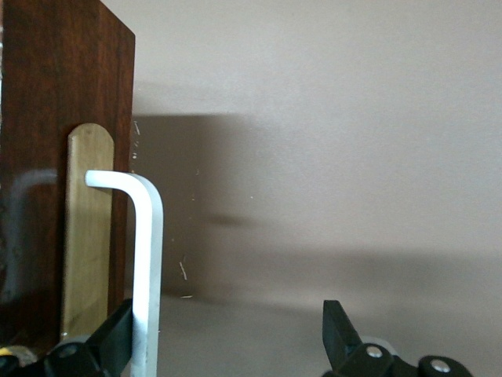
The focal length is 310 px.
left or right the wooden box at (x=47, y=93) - Left.
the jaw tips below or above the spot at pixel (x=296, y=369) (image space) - Above.
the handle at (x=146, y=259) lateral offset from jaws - Left 3.6 centimetres.
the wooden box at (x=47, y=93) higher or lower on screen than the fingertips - Higher.
